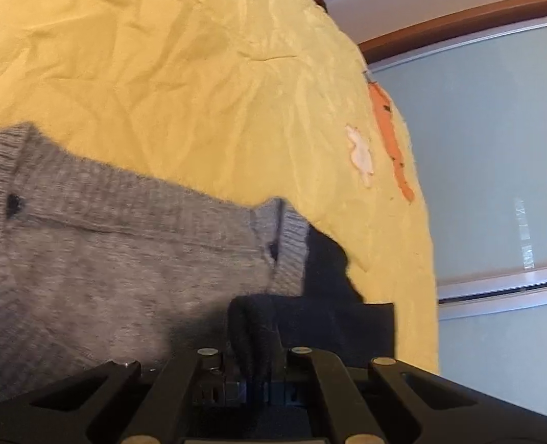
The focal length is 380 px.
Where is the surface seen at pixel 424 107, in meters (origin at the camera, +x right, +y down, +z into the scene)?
(0.465, -0.354, 1.072)

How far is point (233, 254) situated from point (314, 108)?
0.17 m

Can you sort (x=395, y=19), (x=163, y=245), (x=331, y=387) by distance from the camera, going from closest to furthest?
(x=331, y=387) < (x=163, y=245) < (x=395, y=19)

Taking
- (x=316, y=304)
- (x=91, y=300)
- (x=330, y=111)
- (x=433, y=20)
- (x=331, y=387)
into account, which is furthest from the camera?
(x=433, y=20)

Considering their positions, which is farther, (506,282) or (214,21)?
(506,282)

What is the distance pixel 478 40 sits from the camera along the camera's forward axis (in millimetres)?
984

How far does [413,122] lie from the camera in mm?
1085

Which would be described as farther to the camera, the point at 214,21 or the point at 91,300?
the point at 214,21

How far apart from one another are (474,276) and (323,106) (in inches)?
30.82

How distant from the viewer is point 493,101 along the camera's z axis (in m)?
0.94

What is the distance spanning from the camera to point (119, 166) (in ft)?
0.48

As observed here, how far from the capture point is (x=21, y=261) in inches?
4.01

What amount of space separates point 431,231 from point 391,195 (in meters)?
0.61

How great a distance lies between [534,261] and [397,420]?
0.98m

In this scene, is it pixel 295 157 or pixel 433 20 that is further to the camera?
pixel 433 20

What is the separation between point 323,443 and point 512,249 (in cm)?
99.6

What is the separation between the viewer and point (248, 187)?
0.22 meters

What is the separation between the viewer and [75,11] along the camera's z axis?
0.426 feet

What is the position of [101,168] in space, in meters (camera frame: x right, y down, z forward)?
(-0.067, -0.021, 0.137)

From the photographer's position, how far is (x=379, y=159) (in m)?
0.44

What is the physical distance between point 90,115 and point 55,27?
0.139 ft

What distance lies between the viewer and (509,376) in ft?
2.60

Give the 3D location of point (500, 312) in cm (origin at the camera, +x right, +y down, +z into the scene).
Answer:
(58.2, 22.1, 83.2)
